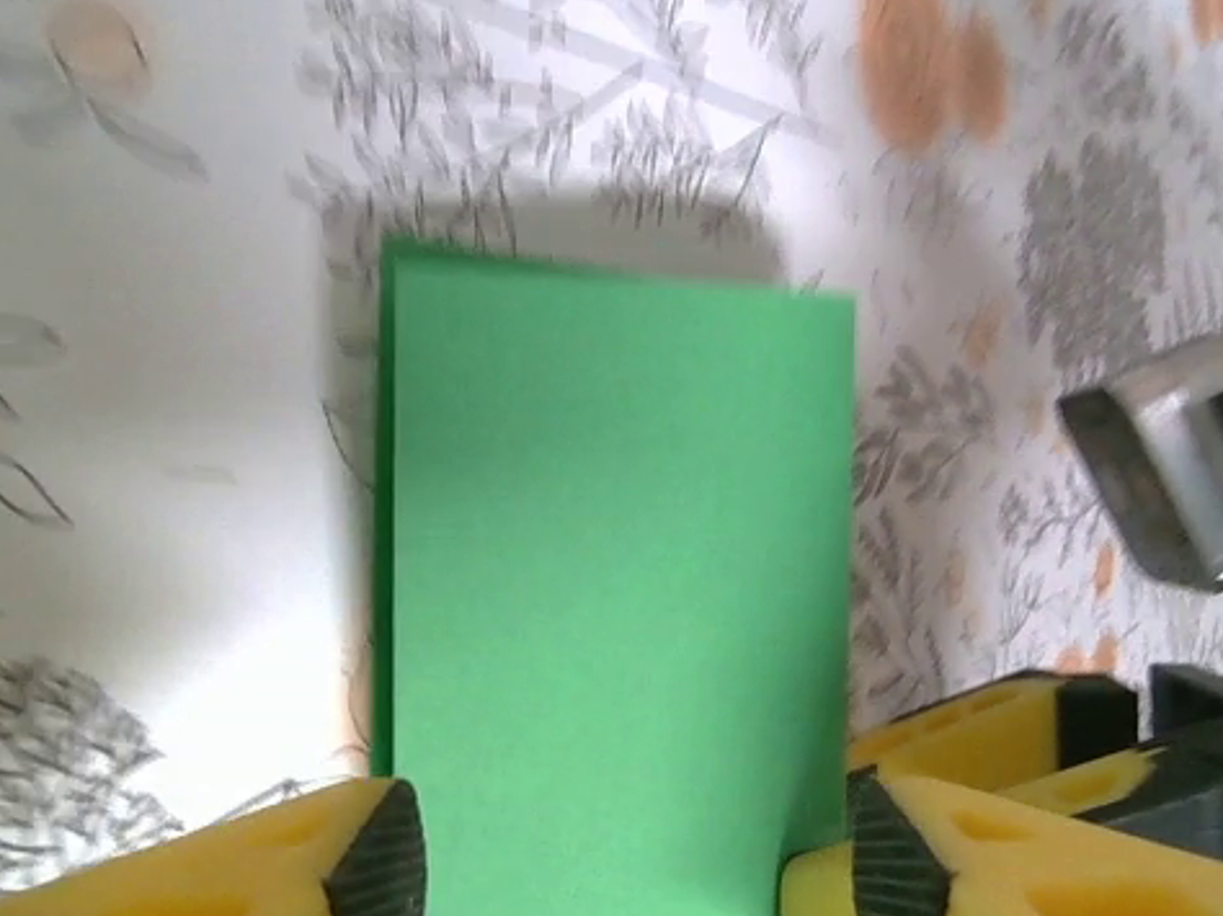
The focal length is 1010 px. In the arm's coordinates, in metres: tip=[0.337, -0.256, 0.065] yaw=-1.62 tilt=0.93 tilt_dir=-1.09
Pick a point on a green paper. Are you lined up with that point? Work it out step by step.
Green paper: at (615, 486)
Going straight down, the gripper lands at: (340, 724)
Gap right in the picture ~ 0.039 m
Gap up in the picture ~ 0.028 m
Picture right, in the arm's axes = (cos(yaw), sin(yaw)) = (cos(-1.62), sin(-1.62)) = (-0.049, -0.999)
Picture up, in the arm's axes = (-sin(yaw), cos(yaw)) = (0.999, -0.049)
Move = gap right * picture right + gap up * picture up = 0.039 * (-0.049, -0.999) + 0.028 * (0.999, -0.049) = (0.026, -0.040) m
Target = tip + move = (0.337, -0.256) + (0.026, -0.040) = (0.363, -0.296) m
Distance to move = sqrt(0.026**2 + (-0.040)**2) = 0.048 m
Lined up (within 0.02 m)? 0.048 >= 0.02, so no
